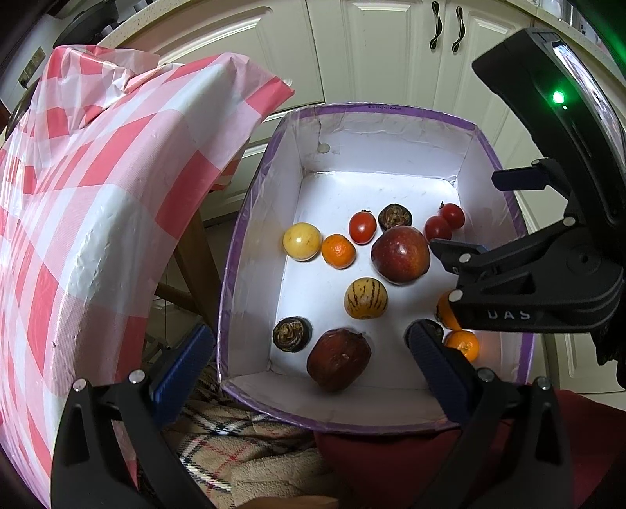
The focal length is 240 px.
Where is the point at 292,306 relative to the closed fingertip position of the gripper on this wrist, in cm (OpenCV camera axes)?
(-2.3, 2.5, 15.6)

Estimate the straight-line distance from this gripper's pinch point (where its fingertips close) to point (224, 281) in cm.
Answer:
8.9

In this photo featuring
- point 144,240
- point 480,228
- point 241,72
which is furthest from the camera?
point 480,228

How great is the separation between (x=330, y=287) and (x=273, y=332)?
0.281ft

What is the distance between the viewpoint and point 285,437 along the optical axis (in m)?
0.178

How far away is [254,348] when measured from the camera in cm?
22.6

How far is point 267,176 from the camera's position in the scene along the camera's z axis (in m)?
0.241

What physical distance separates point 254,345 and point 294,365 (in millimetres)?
61

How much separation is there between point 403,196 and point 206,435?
14.67 inches

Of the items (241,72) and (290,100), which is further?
(290,100)

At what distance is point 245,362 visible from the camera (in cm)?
20.1

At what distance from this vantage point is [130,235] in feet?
0.322

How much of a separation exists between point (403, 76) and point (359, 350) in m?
0.574

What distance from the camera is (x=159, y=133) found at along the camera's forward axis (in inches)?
3.98

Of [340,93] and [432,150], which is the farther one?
[340,93]

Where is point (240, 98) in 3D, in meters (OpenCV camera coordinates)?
(-0.055, -0.122, 0.151)

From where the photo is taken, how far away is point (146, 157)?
0.319ft

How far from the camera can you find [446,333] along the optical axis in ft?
0.790

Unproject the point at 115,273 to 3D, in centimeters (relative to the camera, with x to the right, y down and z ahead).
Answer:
(-9.9, 0.8, 9.1)

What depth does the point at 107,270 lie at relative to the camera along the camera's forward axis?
0.281 feet

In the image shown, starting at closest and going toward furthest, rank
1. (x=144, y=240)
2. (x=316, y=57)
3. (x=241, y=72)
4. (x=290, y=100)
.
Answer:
(x=144, y=240), (x=241, y=72), (x=316, y=57), (x=290, y=100)

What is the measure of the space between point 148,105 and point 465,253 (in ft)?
0.759

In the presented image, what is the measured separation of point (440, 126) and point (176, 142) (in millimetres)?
291

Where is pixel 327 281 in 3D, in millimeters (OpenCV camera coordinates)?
(20, 29, 291)

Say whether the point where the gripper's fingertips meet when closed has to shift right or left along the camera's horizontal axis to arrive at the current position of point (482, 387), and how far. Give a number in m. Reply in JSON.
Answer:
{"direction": "right", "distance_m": 0.055}

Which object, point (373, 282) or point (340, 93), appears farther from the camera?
point (340, 93)

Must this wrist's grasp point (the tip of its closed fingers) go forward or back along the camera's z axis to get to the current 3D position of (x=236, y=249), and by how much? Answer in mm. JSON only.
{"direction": "forward", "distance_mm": 70}
